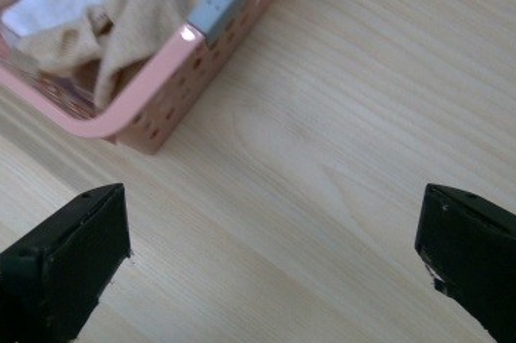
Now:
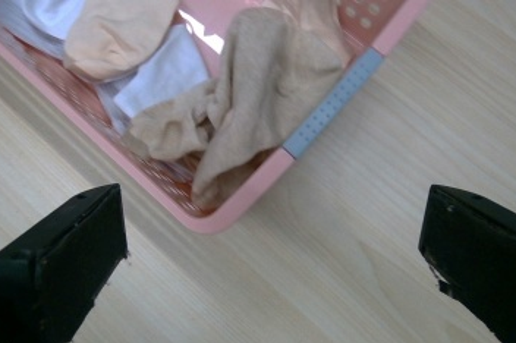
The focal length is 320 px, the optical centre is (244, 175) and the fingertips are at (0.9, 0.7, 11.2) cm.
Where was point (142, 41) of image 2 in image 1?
out of view
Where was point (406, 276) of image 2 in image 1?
[382, 199]
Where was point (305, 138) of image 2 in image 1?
[216, 7]
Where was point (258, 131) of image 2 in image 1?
[163, 16]
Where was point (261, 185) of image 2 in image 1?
[162, 69]
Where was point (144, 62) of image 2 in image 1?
out of view
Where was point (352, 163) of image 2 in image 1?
[305, 77]
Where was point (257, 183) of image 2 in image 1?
[156, 68]
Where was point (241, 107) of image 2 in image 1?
out of view
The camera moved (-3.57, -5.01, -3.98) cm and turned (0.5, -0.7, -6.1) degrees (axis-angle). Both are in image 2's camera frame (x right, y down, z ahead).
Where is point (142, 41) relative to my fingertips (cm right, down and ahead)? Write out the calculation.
Same point in image 1: out of view, so can't triangulate
Depth by eye ≈ 24.5 cm
Right of the camera = (x - centre x) * depth / focal length = (142 - 244) * 24.5 / 320 = -7.8 cm
Down from the camera = (y - centre y) * depth / focal length = (41 - 175) * 24.5 / 320 = -10.3 cm
Offset = (right, down, depth) - fingertips = (-7.8, -10.3, 24.5) - (0.9, 0.7, 11.2) = (-8.7, -11.0, 13.3) cm
Would the fingertips close on that exact spot? no
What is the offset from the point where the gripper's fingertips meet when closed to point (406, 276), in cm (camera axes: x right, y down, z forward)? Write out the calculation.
Same point in image 1: (382, 199)
Lens distortion: small
With the camera's turn undone = (382, 199) rotated by (-0.5, 0.7, 6.1) degrees = (383, 217)
Disparity in y = 217 - 276 = -59 px
Pixels from centre = 217 - 175 = 42 px
Depth = (focal length * move down - pixels from centre * move ahead) / disparity = (320 * (-5.01) - 42 * (-3.98)) / (-59) = (-1603.2 - (-167.16)) / (-59) = -1436.04 / (-59) = 24.3 cm
Right of the camera ≈ 12.5 cm
Down from the camera ≈ 7.7 cm
Offset = (right, down, depth) - fingertips = (12.5, 7.7, 24.3) - (0.9, 0.7, 11.2) = (11.6, 7.0, 13.1) cm
Would the fingertips close on that exact spot? no
